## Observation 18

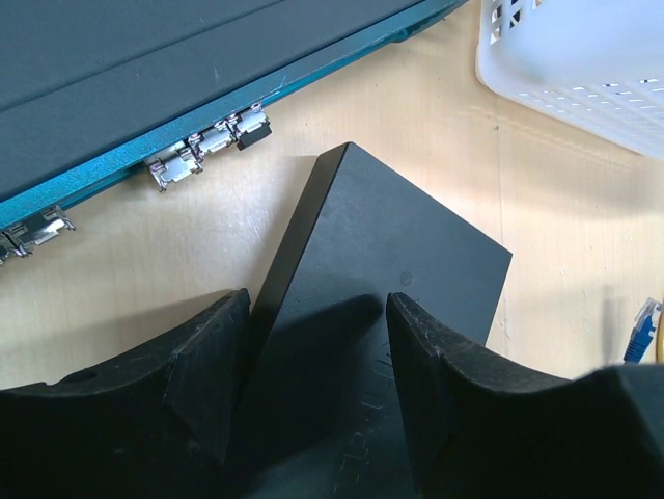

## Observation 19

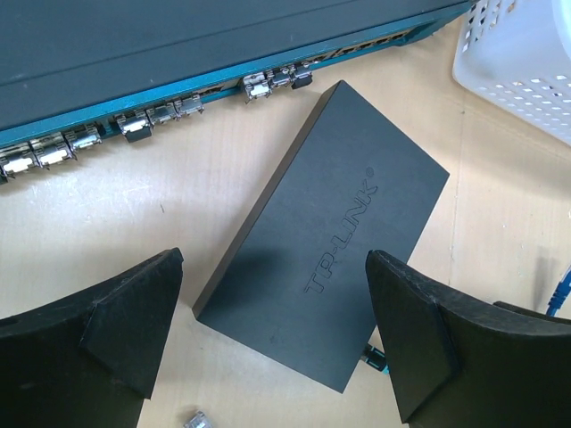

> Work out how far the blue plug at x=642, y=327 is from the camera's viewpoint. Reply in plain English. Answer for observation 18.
Looks like 0.256 metres.
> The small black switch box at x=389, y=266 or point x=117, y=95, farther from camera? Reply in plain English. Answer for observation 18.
The more distant is the small black switch box at x=389, y=266.
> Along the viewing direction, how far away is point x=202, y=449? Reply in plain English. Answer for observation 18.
About 0.098 metres.
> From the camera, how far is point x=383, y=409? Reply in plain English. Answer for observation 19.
0.244 metres or so.
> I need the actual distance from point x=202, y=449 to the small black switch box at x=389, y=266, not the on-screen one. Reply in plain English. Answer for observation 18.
Somewhere around 0.089 metres.
